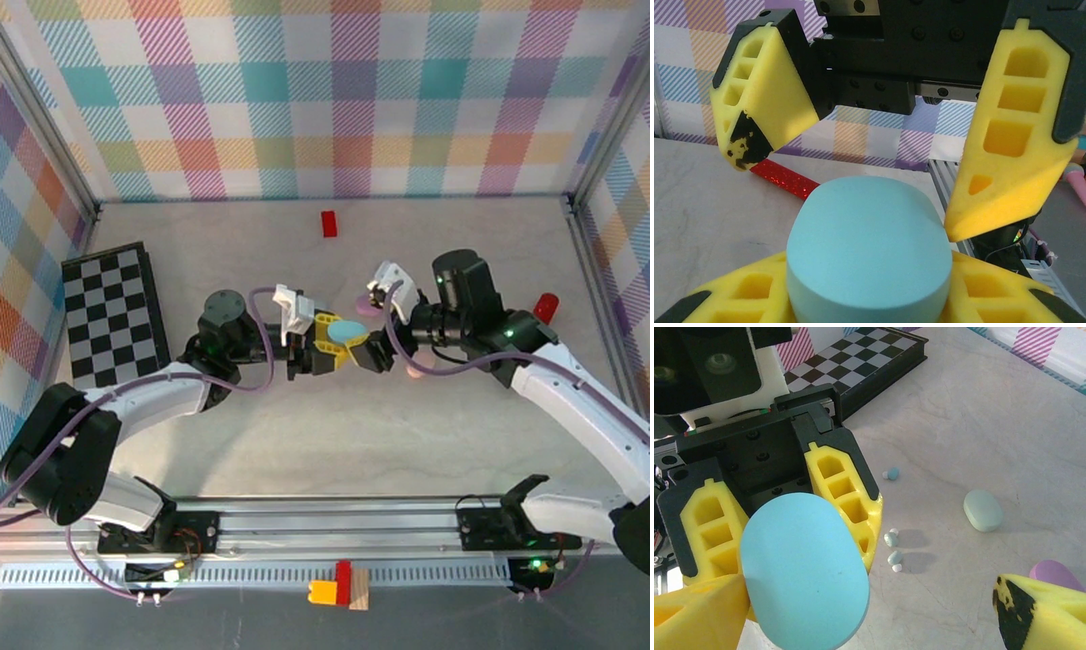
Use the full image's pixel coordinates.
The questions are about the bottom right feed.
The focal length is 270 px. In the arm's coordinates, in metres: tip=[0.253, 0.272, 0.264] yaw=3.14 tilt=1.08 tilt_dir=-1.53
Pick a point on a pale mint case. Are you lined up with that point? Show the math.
Pale mint case: pixel (982, 510)
Going straight down, the gripper lands at: (871, 589)
Gap right in the picture ≈ 0.135 m
Gap up in the picture ≈ 0.157 m
Picture right, in the arm's axes = (cos(yaw), sin(yaw)) = (cos(3.14), sin(3.14)) = (-1.000, 0.002)
Picture up, in the arm's axes = (-sin(yaw), cos(yaw)) = (-0.002, -1.000)
Move = gap right × picture right + gap up × picture up = 0.135 × (-1.000, 0.002) + 0.157 × (-0.002, -1.000) = (-0.135, -0.157) m
Target = tip + move = (0.253, 0.272) + (-0.135, -0.157) = (0.118, 0.115) m
Distance to move = √((-0.135)² + (-0.157)²) = 0.207 m
Lined up (within 0.02 m)? 0.207 ≥ 0.02, so no
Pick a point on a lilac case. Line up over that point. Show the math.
Lilac case: pixel (1052, 572)
Going straight down, the gripper lands at: (871, 589)
Gap right in the picture ≈ 0.191 m
Gap up in the picture ≈ 0.070 m
Picture right, in the arm's axes = (cos(yaw), sin(yaw)) = (cos(3.14), sin(3.14)) = (-1.000, 0.002)
Picture up, in the arm's axes = (-sin(yaw), cos(yaw)) = (-0.002, -1.000)
Move = gap right × picture right + gap up × picture up = 0.191 × (-1.000, 0.002) + 0.070 × (-0.002, -1.000) = (-0.191, -0.070) m
Target = tip + move = (0.253, 0.272) + (-0.191, -0.070) = (0.062, 0.202) m
Distance to move = √((-0.191)² + (-0.070)²) = 0.203 m
Lined up before the move (within 0.02 m)? 0.203 ≥ 0.02, so no
